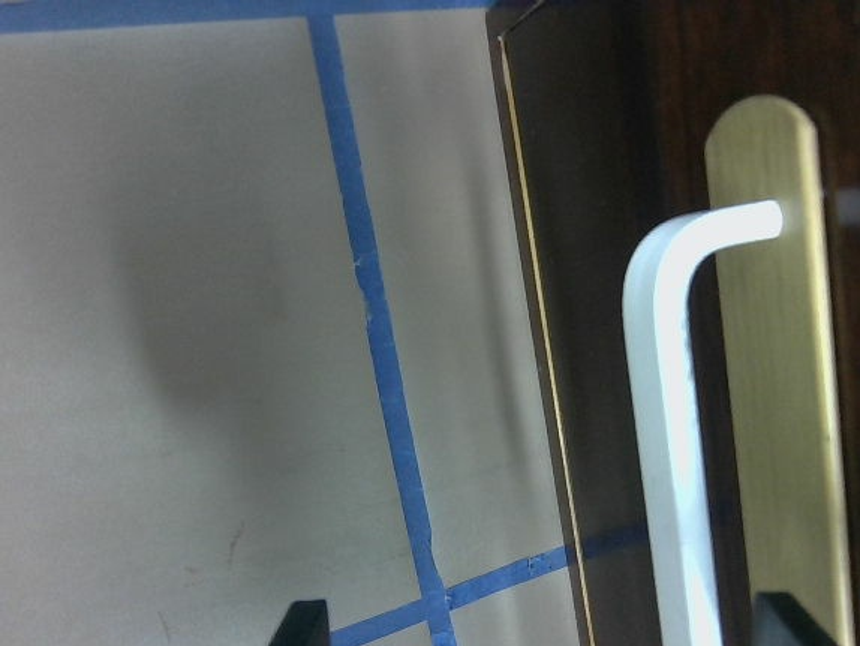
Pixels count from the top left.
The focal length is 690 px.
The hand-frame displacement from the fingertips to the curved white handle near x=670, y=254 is 2 cm right, 8 cm up and 2 cm back.
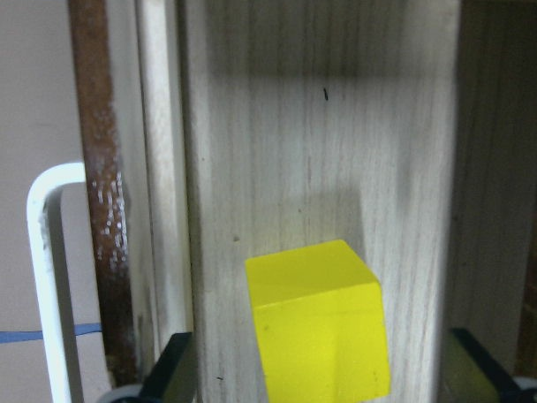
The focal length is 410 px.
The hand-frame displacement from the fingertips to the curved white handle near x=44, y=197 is 10 cm left, 6 cm up and 1 cm back.
